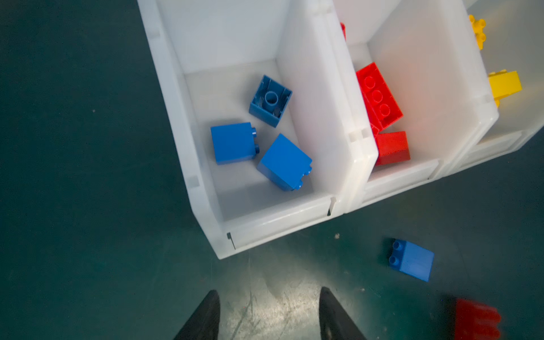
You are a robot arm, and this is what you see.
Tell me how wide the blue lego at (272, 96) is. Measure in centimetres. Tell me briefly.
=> Approximately 3.3 centimeters.
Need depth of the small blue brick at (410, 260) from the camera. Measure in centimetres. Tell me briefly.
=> I'd estimate 20.9 centimeters.
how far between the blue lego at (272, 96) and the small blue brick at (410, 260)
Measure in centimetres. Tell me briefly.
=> Straight line: 22.1 centimeters.
